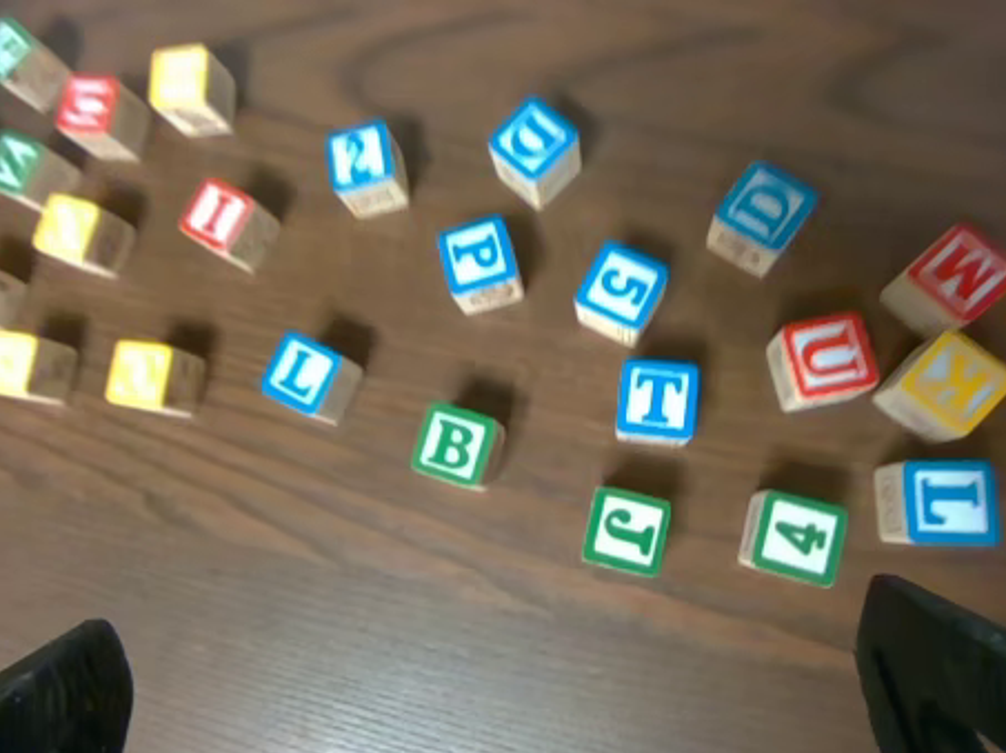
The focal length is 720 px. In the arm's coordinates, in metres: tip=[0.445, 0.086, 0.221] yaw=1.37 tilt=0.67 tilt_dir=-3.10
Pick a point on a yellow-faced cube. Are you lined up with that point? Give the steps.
Yellow-faced cube: pixel (156, 374)
Spot straight below the gripper: (566, 590)
Gap right in the image ≈ -0.186 m
Gap up in the image ≈ 0.095 m
Image right, in the arm's axes = (cos(yaw), sin(yaw)) = (cos(1.37), sin(1.37)) = (0.199, 0.980)
Image up, in the arm's axes = (-sin(yaw), cos(yaw)) = (-0.980, 0.199)
Move = gap right × image right + gap up × image up = -0.186 × (0.199, 0.980) + 0.095 × (-0.980, 0.199) = (-0.130, -0.163) m
New position = tip + move = (0.445, 0.086) + (-0.130, -0.163) = (0.315, -0.077) m
Distance to move = √((-0.130)² + (-0.163)²) = 0.208 m
Lined up (within 0.02 m)? 0.208 ≥ 0.02, so no
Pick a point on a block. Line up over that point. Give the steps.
Block: pixel (951, 380)
Spot straight below the gripper: (566, 590)
Gap right in the image ≈ 0.148 m
Gap up in the image ≈ 0.080 m
Image right, in the arm's axes = (cos(yaw), sin(yaw)) = (cos(1.37), sin(1.37)) = (0.199, 0.980)
Image up, in the arm's axes = (-sin(yaw), cos(yaw)) = (-0.980, 0.199)
Move = gap right × image right + gap up × image up = 0.148 × (0.199, 0.980) + 0.080 × (-0.980, 0.199) = (-0.049, 0.161) m
New position = tip + move = (0.445, 0.086) + (-0.049, 0.161) = (0.396, 0.247) m
Distance to move = √((-0.049)² + 0.161²) = 0.168 m
Lined up already (within 0.02 m)? 0.168 ≥ 0.02, so no
